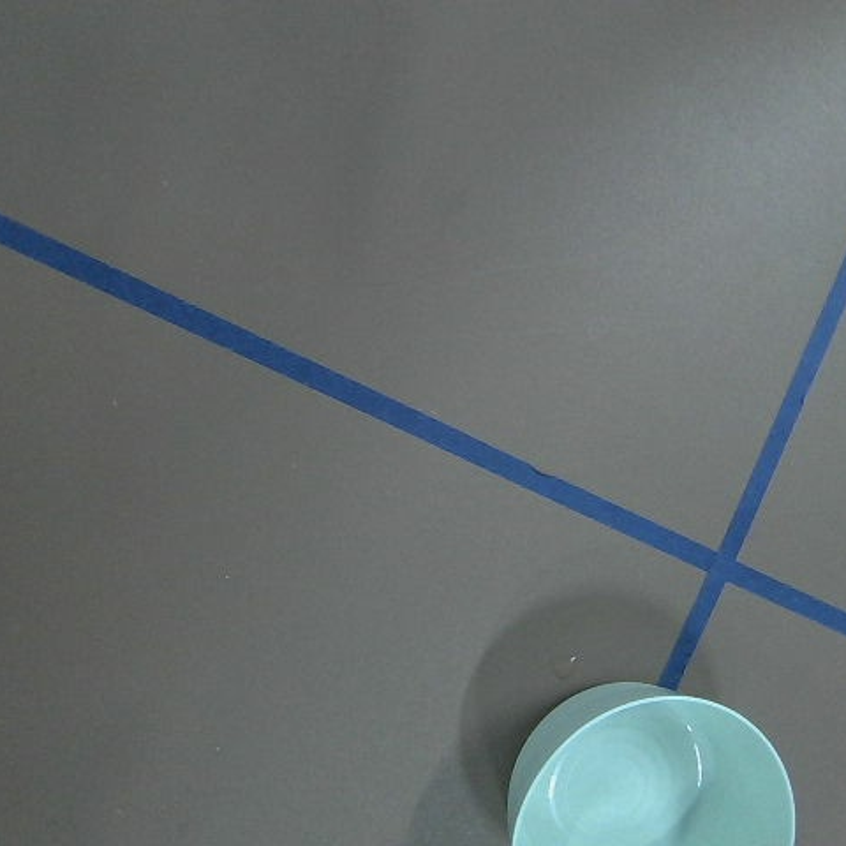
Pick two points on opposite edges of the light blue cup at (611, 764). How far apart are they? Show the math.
Real size ≈ 10.5 cm
Endpoints: (517, 764), (781, 764)
Size in pixels = 781 - 517 = 264 px
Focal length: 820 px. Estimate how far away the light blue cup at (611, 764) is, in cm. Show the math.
Depth = focal length · real size / size in pixels = 820 · 10.5 / 264 = 32.6 cm
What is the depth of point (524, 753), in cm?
34.6
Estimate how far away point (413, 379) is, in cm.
33.6
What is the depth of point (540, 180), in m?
0.339
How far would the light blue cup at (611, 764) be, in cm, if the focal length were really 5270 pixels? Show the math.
Depth = focal length · real size / size in pixels = 5270 · 10.5 / 264 = 209.6 cm
